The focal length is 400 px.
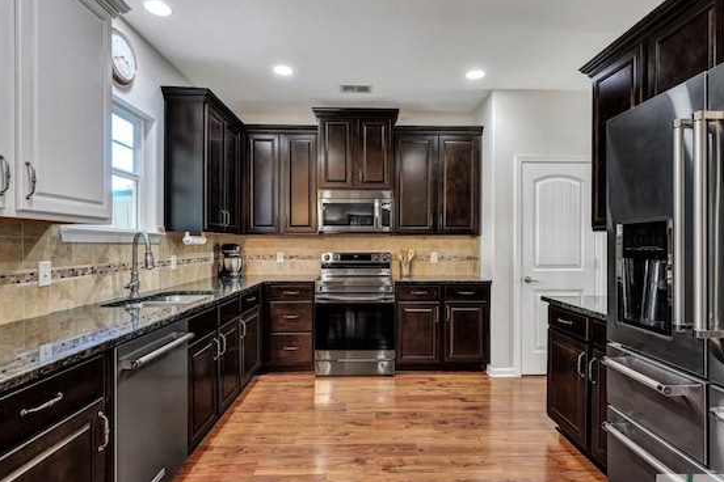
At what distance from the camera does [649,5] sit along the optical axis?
2.50 m

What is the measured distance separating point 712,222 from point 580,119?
3282mm

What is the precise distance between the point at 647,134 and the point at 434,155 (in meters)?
2.95

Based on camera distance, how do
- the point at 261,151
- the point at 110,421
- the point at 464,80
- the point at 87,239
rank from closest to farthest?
the point at 110,421 < the point at 87,239 < the point at 464,80 < the point at 261,151

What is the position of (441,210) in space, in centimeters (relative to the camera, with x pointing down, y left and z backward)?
(-33, -86, -427)

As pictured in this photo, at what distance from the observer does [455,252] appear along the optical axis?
4.53 meters

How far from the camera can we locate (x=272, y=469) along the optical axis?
225 centimetres

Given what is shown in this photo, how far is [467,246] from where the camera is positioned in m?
4.53

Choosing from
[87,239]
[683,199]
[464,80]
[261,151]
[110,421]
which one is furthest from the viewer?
[261,151]

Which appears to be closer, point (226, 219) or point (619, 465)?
point (619, 465)

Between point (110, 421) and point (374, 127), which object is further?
point (374, 127)

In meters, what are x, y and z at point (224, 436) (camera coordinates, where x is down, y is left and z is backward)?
(1.32, 0.92, -2.64)

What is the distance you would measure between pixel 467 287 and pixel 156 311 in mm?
2800

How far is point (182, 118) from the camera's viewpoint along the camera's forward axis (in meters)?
3.29

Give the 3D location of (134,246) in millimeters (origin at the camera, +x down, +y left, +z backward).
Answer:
(39, 1411, -2494)

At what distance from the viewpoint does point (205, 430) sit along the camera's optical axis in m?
2.51

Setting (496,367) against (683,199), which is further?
(496,367)

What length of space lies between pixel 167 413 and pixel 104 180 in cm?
119

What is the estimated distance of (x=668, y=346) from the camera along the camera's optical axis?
1.30 meters

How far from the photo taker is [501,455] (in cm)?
239

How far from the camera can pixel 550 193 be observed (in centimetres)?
390

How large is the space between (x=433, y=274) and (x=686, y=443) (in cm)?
329

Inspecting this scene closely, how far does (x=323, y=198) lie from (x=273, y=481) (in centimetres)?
268
